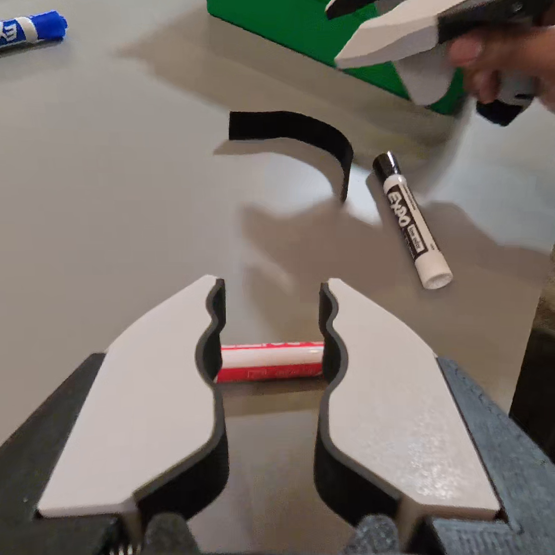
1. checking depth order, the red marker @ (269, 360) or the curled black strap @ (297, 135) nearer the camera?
The red marker
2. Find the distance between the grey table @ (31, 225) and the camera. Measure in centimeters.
24cm
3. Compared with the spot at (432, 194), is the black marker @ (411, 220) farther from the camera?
No
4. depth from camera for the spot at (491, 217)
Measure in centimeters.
32cm
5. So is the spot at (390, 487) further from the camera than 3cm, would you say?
Yes
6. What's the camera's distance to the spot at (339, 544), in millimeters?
162mm
